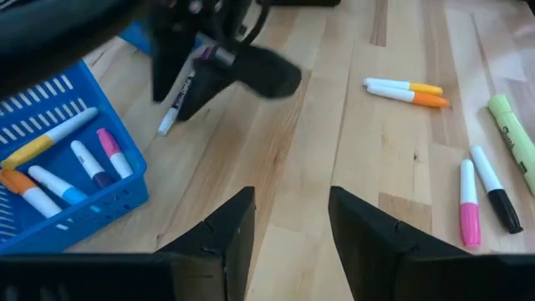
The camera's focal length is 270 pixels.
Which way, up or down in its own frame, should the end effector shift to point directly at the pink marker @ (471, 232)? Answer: For pointing at the pink marker @ (471, 232), the required vertical shift in the gripper frame is down.
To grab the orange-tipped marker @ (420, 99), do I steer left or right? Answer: The lateral correction needed for the orange-tipped marker @ (420, 99) is to the right.
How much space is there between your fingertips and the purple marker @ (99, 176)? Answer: The gap between the jaw tips and the purple marker @ (99, 176) is about 18.9 cm.
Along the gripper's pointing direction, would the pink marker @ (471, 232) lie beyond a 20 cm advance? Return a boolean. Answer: False
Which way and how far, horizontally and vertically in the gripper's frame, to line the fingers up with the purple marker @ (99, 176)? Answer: To line the gripper up with the purple marker @ (99, 176) in its own frame, it should move 15.2 cm left and 3.9 cm down.
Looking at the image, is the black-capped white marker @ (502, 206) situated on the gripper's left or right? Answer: Compared with the jaws, the black-capped white marker @ (502, 206) is off to the right.
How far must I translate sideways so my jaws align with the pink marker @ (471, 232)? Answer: In the left-right direction, the pink marker @ (471, 232) is displaced from the claw by 15.1 cm right.
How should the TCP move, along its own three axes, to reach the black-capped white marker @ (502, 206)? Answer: The fingertips will meet the black-capped white marker @ (502, 206) after a gripper-frame move of 18.8 cm right, 6.4 cm down and 10.2 cm forward.
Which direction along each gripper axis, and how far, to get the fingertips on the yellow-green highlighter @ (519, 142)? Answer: The fingertips will meet the yellow-green highlighter @ (519, 142) after a gripper-frame move of 23.6 cm right, 2.5 cm down and 15.6 cm forward.
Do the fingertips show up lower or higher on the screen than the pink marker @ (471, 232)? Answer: The fingertips are higher in the photo.
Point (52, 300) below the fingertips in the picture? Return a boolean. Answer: True.
